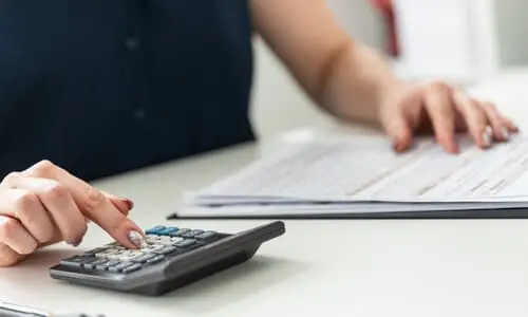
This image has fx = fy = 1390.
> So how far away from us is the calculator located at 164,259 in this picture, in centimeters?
102.2 cm
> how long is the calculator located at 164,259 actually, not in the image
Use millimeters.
175 mm
